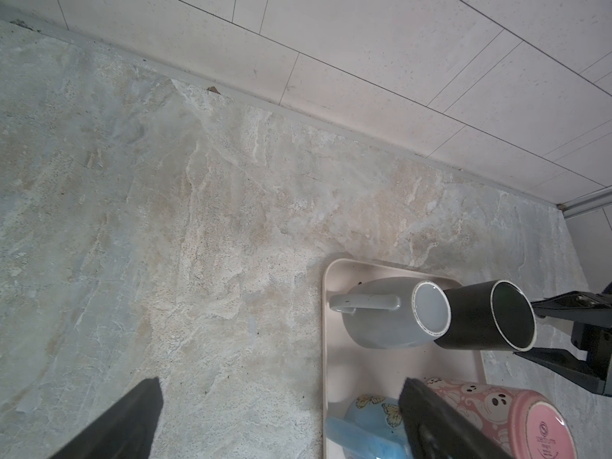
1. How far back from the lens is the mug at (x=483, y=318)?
331 millimetres.
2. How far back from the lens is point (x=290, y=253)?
344 millimetres.
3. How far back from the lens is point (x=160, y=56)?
375 millimetres.
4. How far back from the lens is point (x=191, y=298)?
271 millimetres.
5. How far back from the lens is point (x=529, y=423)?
231 millimetres.
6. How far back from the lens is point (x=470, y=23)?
366 millimetres.
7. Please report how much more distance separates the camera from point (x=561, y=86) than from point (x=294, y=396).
166 millimetres.
